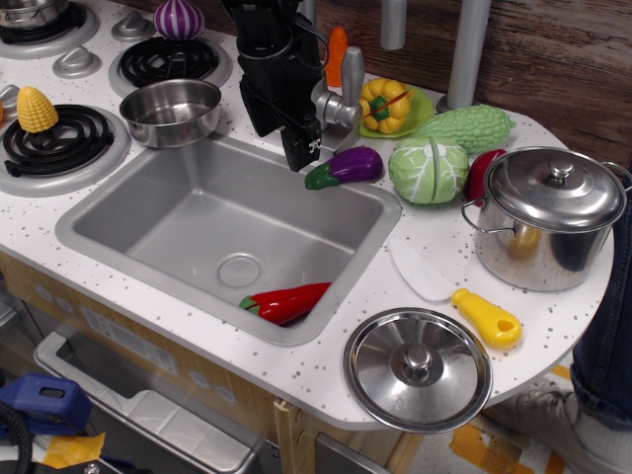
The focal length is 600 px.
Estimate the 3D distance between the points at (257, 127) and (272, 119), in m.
0.015
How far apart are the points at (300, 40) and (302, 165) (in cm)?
10.7
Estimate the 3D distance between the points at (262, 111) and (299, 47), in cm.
9.2
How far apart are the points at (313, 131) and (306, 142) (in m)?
0.010
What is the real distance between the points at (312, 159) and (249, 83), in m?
0.079
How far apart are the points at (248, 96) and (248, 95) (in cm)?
0.1
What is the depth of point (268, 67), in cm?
42.0
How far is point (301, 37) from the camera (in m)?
0.419
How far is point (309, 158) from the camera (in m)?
0.492
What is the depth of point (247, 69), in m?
0.470
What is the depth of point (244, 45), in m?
0.414
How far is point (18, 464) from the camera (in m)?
0.203
